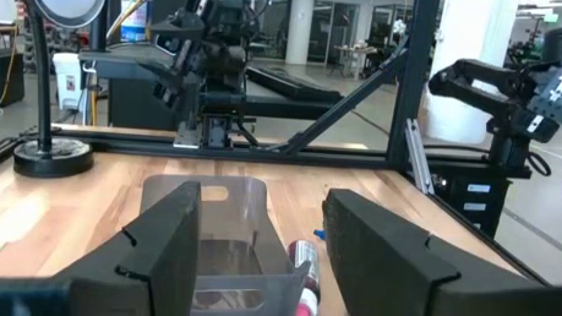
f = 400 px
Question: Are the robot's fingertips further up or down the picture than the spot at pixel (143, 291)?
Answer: up

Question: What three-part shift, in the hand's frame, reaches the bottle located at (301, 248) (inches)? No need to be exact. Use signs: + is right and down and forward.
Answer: (2, 6, 8)

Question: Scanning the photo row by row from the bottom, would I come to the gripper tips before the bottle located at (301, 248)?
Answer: no

